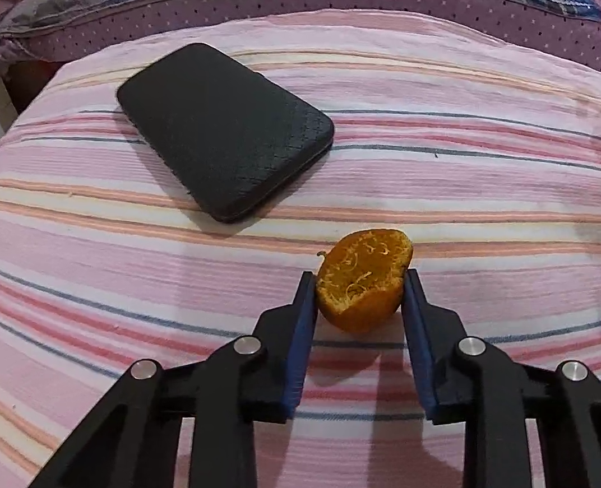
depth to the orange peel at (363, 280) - 10.8 cm
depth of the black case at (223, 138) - 17.1 cm
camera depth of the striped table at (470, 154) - 16.6 cm
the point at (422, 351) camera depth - 7.8 cm
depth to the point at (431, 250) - 14.2 cm
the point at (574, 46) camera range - 47.7 cm
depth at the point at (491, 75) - 19.5 cm
